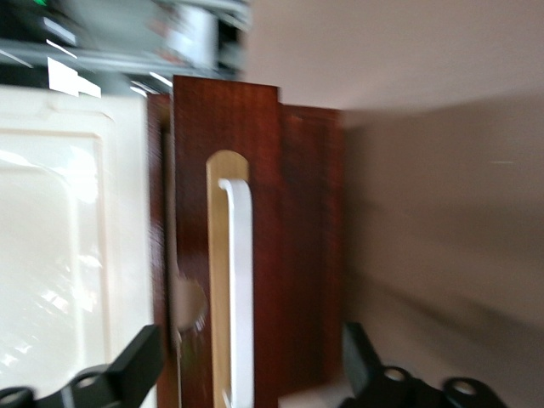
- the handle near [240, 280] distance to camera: 22.3 centimeters
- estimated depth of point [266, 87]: 24.8 centimeters
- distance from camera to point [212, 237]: 24.2 centimeters
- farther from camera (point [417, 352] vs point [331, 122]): Point [331, 122]
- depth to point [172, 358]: 34.2 centimeters
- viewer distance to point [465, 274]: 22.6 centimeters
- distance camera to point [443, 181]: 23.9 centimeters
